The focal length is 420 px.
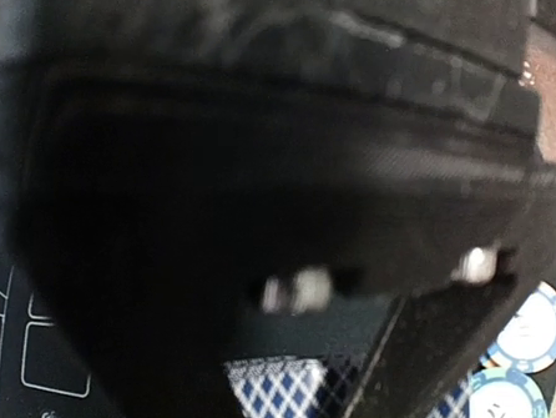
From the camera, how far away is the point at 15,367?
0.602 ft

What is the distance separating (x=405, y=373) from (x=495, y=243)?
0.02 m

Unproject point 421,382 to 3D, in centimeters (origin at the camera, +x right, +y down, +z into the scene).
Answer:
(2.0, 2.4, 5.3)

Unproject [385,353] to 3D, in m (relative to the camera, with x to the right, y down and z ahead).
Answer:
(0.015, 0.021, 0.056)

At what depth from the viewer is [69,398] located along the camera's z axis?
17.2cm

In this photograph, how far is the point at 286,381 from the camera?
0.222 ft

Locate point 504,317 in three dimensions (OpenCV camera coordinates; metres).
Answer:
(0.030, 0.015, 0.049)

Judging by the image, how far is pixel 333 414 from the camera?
6.4 cm

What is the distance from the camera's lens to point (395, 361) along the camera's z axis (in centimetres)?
5.5

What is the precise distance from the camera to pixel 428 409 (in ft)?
0.18

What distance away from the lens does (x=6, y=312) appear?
0.647 feet

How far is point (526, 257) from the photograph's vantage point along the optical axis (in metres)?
0.04

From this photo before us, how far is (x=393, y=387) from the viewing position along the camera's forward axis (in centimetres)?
5.6
